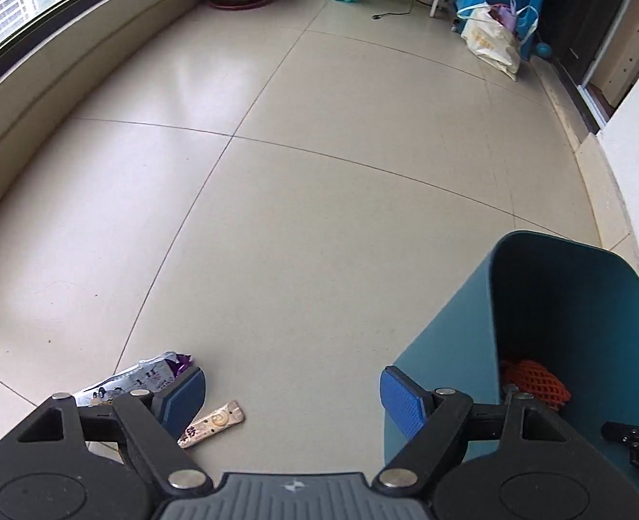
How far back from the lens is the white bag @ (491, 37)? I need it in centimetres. 95.6 centimetres.
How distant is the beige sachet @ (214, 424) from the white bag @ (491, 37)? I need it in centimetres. 133.2 centimetres.
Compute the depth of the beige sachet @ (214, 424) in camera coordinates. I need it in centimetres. 38.2 centimetres.
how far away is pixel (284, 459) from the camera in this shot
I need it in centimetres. 37.4 centimetres.
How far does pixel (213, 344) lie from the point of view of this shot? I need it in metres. 0.435 metres.
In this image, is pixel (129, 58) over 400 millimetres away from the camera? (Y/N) Y.
